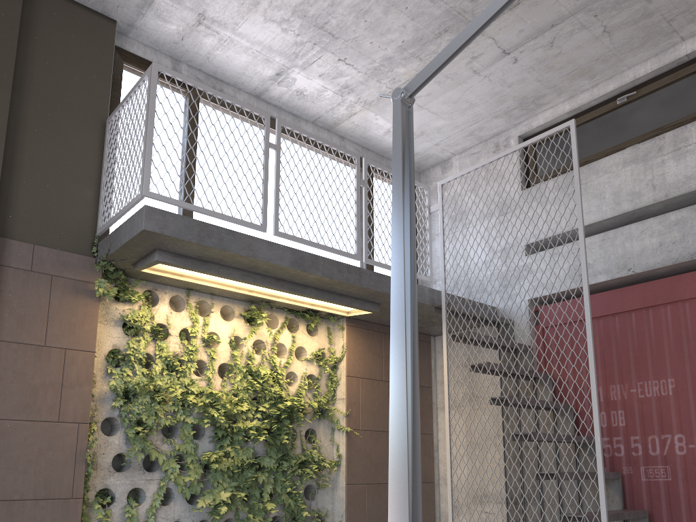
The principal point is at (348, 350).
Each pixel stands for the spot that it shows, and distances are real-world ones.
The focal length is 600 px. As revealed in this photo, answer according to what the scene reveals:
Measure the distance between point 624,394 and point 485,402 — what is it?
135 centimetres

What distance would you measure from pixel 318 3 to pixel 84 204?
233cm

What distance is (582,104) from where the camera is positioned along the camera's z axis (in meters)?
5.59

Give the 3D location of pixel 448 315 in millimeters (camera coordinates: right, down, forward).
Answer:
(931, -324, 5498)

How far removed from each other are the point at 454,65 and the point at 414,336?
444 cm

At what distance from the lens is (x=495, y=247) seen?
6.15 metres

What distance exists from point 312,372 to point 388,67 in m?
2.82

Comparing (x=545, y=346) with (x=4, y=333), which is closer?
(x=4, y=333)

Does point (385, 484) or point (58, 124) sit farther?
point (385, 484)

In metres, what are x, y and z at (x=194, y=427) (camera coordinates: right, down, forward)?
(-1.27, 0.63, 4.95)

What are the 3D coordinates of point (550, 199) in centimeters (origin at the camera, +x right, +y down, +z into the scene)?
(195, -145, 572)

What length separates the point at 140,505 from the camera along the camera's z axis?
14.5 feet

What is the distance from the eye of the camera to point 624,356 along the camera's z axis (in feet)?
16.7

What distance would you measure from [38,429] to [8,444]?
19 cm

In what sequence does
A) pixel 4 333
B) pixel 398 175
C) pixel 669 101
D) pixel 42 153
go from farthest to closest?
pixel 669 101, pixel 42 153, pixel 4 333, pixel 398 175

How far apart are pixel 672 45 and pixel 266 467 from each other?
492cm

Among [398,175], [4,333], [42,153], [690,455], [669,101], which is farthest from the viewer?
[669,101]

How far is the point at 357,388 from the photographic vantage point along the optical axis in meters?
5.73

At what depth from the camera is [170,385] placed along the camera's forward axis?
4.68 metres

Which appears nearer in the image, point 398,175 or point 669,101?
point 398,175

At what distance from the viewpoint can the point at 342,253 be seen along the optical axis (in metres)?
4.74

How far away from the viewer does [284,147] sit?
230 inches

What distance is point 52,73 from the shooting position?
433 cm
